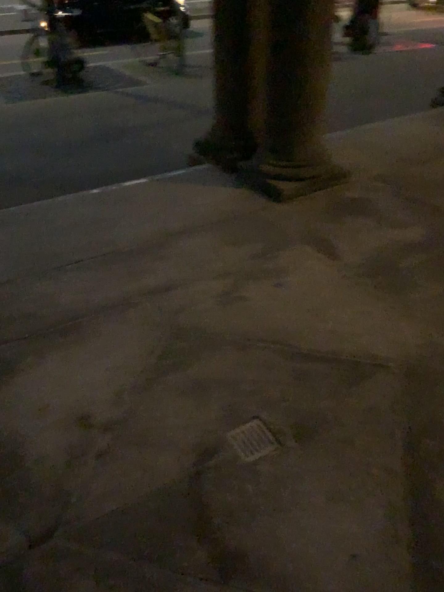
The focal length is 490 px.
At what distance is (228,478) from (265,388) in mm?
421

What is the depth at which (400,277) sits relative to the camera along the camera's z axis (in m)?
2.50

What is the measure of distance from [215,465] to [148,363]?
567mm

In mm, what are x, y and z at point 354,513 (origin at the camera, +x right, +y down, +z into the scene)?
(401, 676, 1480)

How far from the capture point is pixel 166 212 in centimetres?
320

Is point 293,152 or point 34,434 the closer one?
point 34,434

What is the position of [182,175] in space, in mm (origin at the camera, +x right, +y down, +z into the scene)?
(-296, -877, 3775)

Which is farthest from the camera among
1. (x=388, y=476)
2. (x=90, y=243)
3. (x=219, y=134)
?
(x=219, y=134)

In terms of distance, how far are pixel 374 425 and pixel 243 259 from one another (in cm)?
123

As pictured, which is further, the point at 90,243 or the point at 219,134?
the point at 219,134

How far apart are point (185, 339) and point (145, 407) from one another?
0.40 metres

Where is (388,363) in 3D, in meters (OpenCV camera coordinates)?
(0.68, 0.30, 1.99)

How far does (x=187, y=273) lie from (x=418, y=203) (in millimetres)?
1658

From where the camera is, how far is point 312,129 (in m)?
3.22

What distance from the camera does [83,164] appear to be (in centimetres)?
445

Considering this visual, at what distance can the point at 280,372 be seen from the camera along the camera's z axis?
1976 mm

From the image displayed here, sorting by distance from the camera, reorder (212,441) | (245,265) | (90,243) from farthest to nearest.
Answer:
1. (90,243)
2. (245,265)
3. (212,441)

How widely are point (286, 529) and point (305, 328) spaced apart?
94 centimetres

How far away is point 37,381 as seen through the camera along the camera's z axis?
6.44 feet

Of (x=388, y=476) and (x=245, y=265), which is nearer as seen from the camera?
(x=388, y=476)

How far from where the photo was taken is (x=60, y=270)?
2645 millimetres

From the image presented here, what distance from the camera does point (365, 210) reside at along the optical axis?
124 inches

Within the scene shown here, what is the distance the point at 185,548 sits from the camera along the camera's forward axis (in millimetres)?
1402
